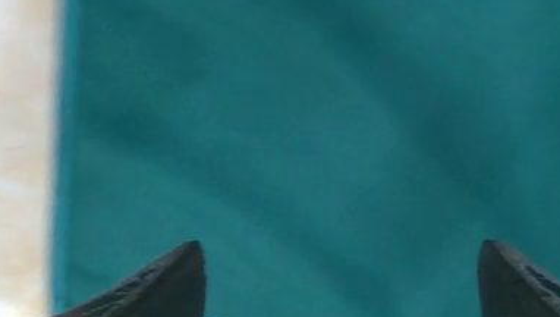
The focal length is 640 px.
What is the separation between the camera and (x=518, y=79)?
0.794ft

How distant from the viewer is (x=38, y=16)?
0.31 metres

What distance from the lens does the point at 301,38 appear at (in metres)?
0.27

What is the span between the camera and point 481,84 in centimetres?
24.6

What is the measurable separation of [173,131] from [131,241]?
2.12 inches

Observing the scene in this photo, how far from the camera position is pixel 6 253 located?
0.32 m

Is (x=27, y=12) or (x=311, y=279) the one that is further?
(x=27, y=12)

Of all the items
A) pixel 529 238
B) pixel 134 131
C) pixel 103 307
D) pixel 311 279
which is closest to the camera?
pixel 103 307

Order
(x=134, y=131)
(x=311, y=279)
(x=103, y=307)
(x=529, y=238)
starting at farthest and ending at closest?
(x=134, y=131)
(x=311, y=279)
(x=529, y=238)
(x=103, y=307)

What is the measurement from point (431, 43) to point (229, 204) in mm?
110

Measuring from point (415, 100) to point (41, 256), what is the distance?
188 mm

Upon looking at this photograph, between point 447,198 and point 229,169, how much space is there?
9.4 centimetres

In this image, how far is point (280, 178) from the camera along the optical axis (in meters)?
0.27

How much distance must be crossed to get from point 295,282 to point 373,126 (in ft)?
0.24

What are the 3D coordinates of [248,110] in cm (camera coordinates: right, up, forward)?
(-1.2, 2.0, 27.6)

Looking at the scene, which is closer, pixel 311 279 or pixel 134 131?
pixel 311 279

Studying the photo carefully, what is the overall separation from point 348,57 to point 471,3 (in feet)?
0.18

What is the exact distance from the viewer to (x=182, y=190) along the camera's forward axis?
0.29m

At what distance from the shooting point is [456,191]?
0.824ft

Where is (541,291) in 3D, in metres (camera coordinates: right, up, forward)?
(0.045, -0.023, 0.104)

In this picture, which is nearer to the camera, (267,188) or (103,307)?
(103,307)

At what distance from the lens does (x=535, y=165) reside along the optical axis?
24.2cm

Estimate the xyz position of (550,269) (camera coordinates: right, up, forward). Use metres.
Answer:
(0.108, -0.044, 0.242)
